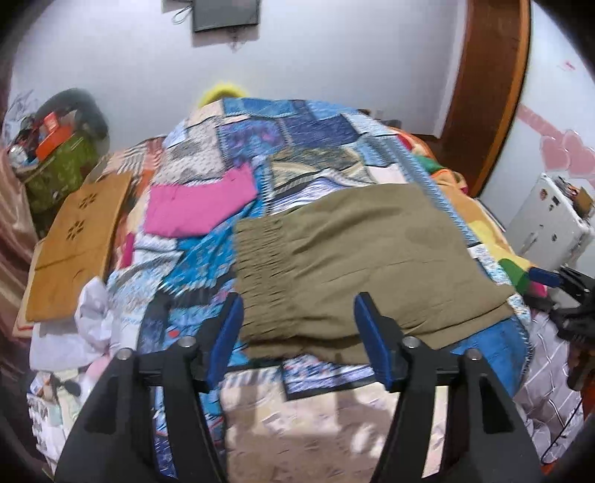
0.5 m: is the point at (393,288) farther than that from the camera?
Answer:
No
Give me the depth of the point at (388,72).
Answer:
1.40 m
Compute the norm of the vector from the point at (447,73) to the point at (116,335).
Answer:
2.82 m
Of the point at (377,113) and the point at (251,83), which sits deeper in the scene?
Answer:
The point at (377,113)
From where the camera is, is the point at (447,73) the more distant one compared to the point at (116,335)?
Answer:
Yes
What depth would a depth sensor at the camera report for the point at (266,167)?
Answer:
0.47 m
